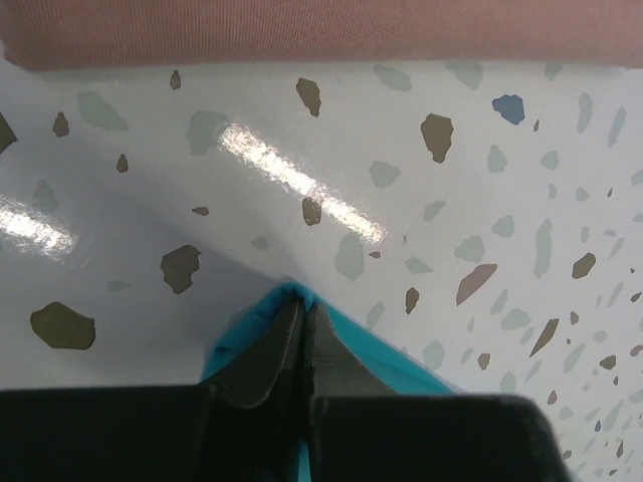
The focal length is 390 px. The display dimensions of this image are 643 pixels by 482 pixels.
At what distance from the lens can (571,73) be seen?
6.83 inches

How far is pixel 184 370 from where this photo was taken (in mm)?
141

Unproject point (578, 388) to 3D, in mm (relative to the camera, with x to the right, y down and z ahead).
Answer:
(164, 94, 254)

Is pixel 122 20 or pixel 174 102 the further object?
pixel 174 102

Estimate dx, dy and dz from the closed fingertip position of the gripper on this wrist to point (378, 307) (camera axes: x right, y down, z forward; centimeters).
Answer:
(3.0, 0.3, 2.0)

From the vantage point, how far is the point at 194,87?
11.6cm

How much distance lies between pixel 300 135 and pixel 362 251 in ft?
0.17

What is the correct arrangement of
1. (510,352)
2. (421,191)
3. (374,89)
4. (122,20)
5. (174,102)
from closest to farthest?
(122,20) < (174,102) < (374,89) < (421,191) < (510,352)

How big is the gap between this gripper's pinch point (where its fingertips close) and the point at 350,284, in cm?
2.2

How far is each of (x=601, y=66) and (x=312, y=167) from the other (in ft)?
0.49

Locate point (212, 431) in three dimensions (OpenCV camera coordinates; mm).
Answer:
(-11, 18, 37)

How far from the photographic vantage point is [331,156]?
0.14 meters

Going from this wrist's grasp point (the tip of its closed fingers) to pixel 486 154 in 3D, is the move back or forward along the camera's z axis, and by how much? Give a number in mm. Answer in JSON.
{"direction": "forward", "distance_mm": 19}

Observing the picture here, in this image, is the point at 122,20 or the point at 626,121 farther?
the point at 626,121

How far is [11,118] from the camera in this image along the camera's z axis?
10.2 centimetres

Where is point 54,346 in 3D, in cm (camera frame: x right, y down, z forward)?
(-8.6, 3.2, 12.2)

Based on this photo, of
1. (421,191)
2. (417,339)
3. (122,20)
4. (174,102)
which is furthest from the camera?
(417,339)

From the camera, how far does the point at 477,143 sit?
0.16 metres

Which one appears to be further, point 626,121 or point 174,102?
point 626,121

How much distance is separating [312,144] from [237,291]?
5.9 cm

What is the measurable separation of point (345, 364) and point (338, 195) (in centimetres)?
7.4

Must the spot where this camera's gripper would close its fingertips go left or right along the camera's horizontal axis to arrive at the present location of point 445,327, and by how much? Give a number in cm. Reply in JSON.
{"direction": "right", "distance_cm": 6.5}

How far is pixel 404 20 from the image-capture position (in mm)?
107

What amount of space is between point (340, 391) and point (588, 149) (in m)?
0.19

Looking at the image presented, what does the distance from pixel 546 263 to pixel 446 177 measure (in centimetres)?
8.6

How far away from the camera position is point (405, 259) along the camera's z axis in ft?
0.55

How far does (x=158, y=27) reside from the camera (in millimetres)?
88
